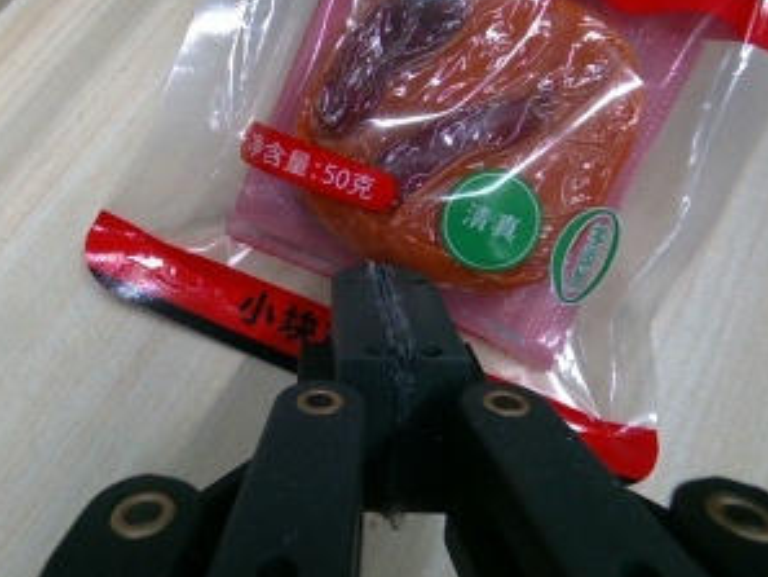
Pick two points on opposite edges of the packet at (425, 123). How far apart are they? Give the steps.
Physical span ≈ 13.2 cm
Edge pixels: (186, 38), (710, 224)
Span in the image = √((710 - 186)² + (224 - 38)²) = 556 px
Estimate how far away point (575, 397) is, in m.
0.11
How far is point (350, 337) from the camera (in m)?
0.08
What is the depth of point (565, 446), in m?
0.06
